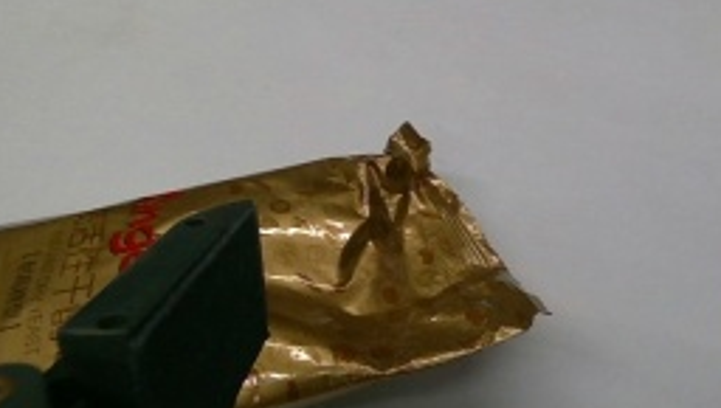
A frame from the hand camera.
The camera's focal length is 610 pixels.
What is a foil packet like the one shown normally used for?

Holding dry food or ingredients

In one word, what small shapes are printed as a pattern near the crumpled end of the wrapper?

Dots

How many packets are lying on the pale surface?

Just one

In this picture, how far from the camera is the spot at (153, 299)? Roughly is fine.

The spot at (153, 299) has a depth from the camera of 3 inches.

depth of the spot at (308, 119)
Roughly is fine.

The picture puts the spot at (308, 119) at a depth of 10 inches.

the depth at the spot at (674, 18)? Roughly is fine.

The spot at (674, 18) lies at roughly 12 inches from the camera.

